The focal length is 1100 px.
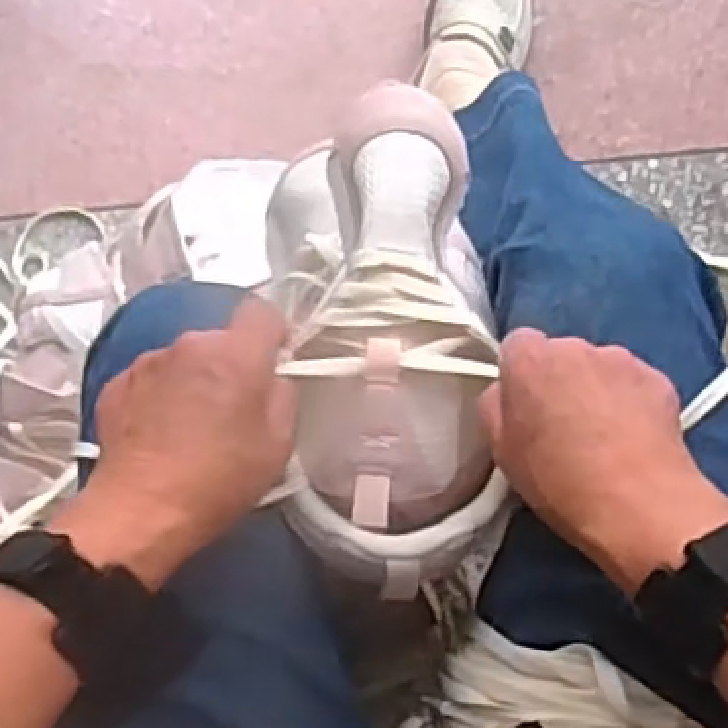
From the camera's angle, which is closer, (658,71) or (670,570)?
(670,570)

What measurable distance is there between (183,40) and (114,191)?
0.515ft

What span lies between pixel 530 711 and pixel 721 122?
0.651m

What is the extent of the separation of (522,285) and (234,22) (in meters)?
0.567

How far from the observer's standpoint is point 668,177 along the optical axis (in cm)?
95.1

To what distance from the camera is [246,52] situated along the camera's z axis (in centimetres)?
100.6

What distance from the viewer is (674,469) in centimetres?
42.2

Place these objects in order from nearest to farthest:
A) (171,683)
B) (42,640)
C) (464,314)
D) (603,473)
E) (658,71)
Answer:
(42,640), (603,473), (171,683), (464,314), (658,71)

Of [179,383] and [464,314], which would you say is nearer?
[179,383]

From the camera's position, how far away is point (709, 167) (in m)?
0.951

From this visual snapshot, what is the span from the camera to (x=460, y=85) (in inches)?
34.42

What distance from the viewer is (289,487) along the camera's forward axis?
51.8cm

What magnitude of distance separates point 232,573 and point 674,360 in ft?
0.735

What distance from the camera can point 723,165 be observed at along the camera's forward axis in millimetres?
950

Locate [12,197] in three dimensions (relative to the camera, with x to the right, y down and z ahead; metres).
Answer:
(-0.312, -0.149, 0.988)

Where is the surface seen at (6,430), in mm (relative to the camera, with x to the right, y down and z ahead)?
(-243, 45, 757)

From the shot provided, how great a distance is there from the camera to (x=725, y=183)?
95.1 cm

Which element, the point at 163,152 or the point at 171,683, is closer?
the point at 171,683

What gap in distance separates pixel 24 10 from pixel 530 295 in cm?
68.7

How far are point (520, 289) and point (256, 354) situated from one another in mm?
170

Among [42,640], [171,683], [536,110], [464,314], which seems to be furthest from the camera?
[536,110]

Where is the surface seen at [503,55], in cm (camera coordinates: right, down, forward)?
(11.6, -25.5, 90.6)

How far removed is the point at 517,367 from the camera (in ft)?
1.484
